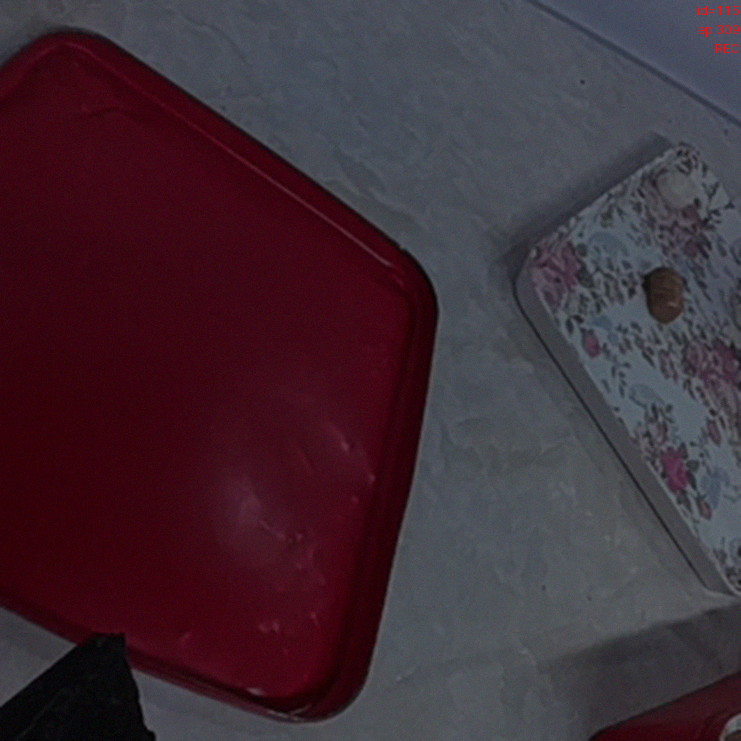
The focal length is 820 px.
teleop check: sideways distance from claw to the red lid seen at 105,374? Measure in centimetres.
left: 10.9
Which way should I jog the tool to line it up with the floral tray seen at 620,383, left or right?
right
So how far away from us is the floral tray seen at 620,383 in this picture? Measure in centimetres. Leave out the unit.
40.6
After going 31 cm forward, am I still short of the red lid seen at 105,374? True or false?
False
